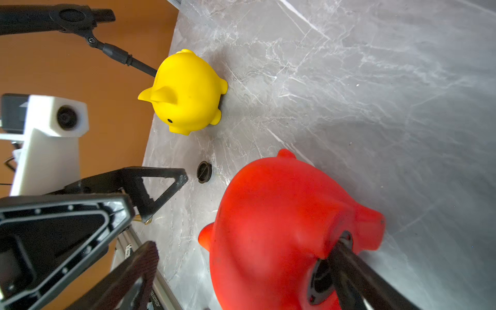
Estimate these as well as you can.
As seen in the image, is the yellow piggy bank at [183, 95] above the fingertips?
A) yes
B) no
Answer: A
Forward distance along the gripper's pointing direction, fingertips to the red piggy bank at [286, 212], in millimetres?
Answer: 8 millimetres
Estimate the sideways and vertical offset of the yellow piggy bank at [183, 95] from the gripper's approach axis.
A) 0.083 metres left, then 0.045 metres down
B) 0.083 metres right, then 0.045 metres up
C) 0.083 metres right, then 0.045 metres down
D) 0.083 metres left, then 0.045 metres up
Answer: D
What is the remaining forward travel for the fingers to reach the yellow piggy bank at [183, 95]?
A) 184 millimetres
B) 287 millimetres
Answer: A
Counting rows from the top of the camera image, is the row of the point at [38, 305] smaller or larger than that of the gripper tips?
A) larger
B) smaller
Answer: A
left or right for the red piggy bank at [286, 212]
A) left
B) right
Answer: B
